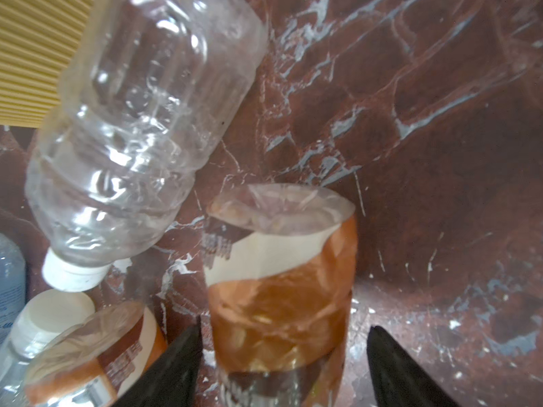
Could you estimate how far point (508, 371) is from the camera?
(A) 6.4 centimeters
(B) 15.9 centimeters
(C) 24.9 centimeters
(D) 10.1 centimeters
(D) 10.1 centimeters
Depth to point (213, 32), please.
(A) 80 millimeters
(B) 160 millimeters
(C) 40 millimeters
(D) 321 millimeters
(A) 80 millimeters
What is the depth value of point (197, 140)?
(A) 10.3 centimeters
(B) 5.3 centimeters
(A) 10.3 centimeters
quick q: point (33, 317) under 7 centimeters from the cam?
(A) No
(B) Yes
(A) No
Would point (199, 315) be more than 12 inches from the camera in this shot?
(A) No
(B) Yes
(A) No
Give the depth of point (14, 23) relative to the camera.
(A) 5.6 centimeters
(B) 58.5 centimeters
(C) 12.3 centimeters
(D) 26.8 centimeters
(C) 12.3 centimeters
